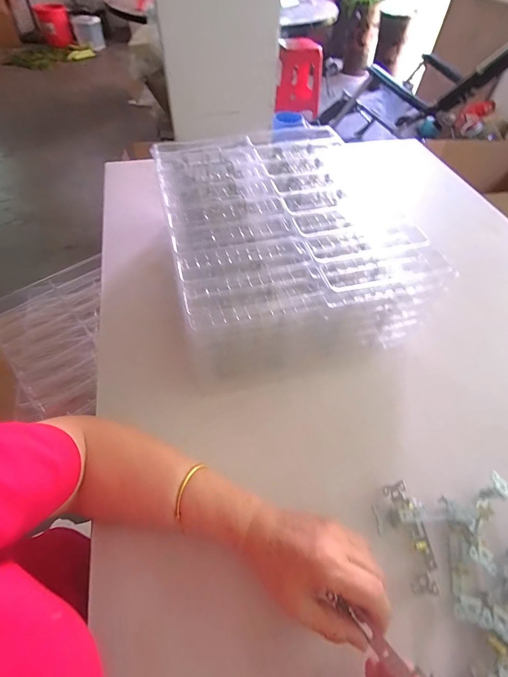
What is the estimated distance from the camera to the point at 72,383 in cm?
73.7

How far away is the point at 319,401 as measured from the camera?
0.469 metres

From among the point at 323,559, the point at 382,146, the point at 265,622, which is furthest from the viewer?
the point at 382,146

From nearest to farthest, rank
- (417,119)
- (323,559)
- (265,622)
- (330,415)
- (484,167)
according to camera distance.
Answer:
(323,559)
(265,622)
(330,415)
(484,167)
(417,119)

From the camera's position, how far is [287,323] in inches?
15.62

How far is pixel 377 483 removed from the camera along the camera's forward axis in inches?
16.21

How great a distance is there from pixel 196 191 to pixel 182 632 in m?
0.582

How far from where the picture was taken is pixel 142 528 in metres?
0.356

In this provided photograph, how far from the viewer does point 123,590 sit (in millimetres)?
331

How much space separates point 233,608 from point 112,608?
0.120m

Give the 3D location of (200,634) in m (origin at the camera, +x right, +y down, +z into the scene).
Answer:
(-0.053, 0.293, 0.322)

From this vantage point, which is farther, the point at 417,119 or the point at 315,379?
the point at 417,119

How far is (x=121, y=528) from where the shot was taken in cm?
35.5

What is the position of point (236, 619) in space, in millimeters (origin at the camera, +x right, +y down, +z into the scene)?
(-18, 283, 328)

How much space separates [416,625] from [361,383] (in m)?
0.270

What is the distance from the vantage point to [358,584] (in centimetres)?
26.5

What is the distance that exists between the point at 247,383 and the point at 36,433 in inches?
10.08

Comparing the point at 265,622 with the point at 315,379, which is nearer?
the point at 265,622

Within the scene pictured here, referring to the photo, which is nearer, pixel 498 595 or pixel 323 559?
pixel 323 559

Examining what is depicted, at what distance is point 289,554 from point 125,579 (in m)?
0.180

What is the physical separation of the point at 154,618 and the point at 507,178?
2.648 m

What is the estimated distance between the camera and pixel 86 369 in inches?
29.30

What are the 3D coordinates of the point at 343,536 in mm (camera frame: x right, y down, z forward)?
(84, 186, 307)
